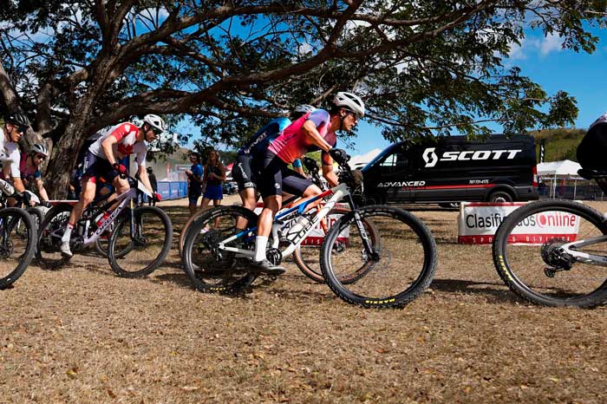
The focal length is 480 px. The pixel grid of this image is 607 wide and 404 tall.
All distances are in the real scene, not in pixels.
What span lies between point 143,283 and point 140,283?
0.04 m

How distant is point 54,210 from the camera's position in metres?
6.51

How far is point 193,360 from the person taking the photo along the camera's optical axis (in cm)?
297

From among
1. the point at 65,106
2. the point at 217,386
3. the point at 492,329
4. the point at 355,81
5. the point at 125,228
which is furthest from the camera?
the point at 65,106

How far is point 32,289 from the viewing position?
4.88m

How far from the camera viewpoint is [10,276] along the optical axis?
484cm

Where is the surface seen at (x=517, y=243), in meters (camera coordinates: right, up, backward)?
(1.97, -0.38, -4.39)

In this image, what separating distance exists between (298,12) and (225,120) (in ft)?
18.6

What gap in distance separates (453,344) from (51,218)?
5608mm

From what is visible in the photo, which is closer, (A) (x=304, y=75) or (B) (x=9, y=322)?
(B) (x=9, y=322)

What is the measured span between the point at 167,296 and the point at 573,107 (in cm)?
805

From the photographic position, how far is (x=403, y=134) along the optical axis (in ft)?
34.5

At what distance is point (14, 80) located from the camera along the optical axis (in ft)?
43.1

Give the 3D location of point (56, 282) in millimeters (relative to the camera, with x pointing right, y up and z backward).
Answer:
(-2724, -886, -5254)

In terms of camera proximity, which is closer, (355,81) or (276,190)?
(276,190)

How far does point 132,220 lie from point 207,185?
4.75 meters

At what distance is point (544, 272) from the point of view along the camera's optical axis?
4.46 metres

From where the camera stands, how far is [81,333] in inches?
137

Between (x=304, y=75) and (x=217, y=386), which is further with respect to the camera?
(x=304, y=75)

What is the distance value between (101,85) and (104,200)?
5109 mm

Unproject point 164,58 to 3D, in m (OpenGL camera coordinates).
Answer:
(-3.79, 3.90, -12.95)

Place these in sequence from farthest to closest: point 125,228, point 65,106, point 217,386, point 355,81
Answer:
point 65,106
point 355,81
point 125,228
point 217,386

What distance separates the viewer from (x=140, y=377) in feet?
8.87
